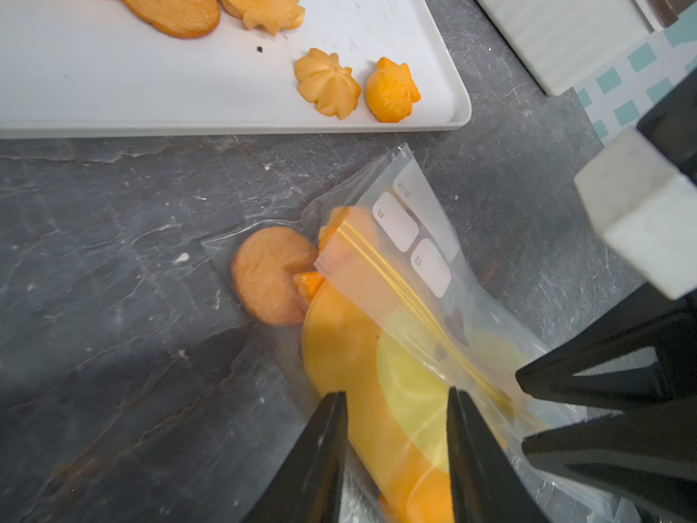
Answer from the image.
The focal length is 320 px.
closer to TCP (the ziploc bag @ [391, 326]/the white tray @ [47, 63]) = the ziploc bag
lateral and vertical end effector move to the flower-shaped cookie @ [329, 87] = left: 3.8 centimeters; up: 7.0 centimeters
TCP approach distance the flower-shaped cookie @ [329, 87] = 14.6 centimeters
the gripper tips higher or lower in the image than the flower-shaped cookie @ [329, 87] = lower
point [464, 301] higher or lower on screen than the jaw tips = higher
